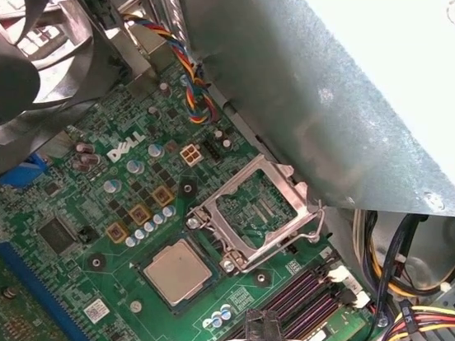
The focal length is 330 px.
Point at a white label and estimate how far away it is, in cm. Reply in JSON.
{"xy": [97, 310], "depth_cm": 20.8}
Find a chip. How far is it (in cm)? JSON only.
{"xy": [53, 231], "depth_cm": 20.6}
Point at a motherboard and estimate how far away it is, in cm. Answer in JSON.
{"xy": [110, 264], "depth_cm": 21.0}
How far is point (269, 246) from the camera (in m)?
0.20
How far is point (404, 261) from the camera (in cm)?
21.4
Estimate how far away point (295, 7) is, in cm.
8.0
